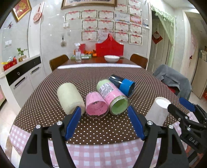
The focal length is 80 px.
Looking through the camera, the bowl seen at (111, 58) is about 77.4 centimeters away.
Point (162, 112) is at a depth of 14.8 centimeters.
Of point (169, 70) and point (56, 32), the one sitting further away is point (56, 32).
